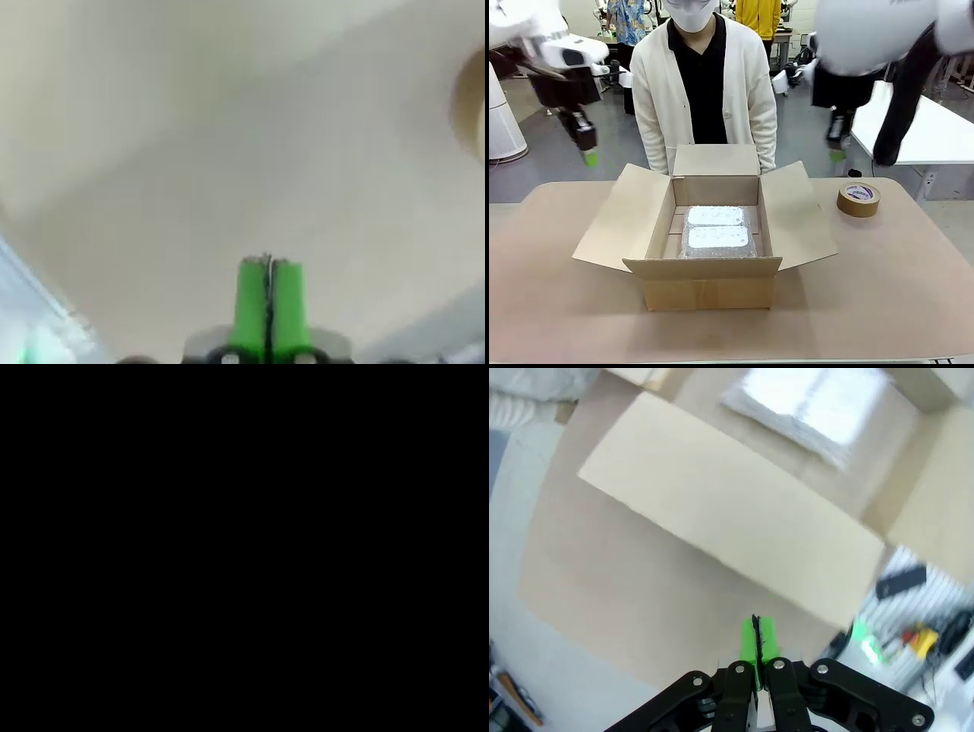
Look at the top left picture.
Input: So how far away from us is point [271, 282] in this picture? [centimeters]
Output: 13.5 centimeters
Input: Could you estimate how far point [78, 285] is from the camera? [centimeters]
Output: 48.4 centimeters
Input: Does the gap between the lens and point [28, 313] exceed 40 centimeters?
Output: yep
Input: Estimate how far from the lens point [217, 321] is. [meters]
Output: 0.524 meters
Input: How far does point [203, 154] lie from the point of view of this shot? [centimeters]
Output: 44.6 centimeters
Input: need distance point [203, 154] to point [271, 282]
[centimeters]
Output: 31.7 centimeters
